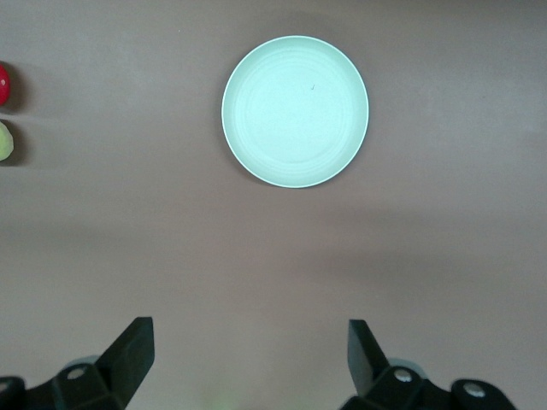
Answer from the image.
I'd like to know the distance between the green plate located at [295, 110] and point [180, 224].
The distance is about 0.269 m.

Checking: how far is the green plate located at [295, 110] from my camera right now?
The green plate located at [295, 110] sits about 0.523 m away.

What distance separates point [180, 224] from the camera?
The depth is 0.566 m.

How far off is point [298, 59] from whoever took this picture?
Depth: 0.504 m.

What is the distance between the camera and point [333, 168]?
0.538 m, roughly.

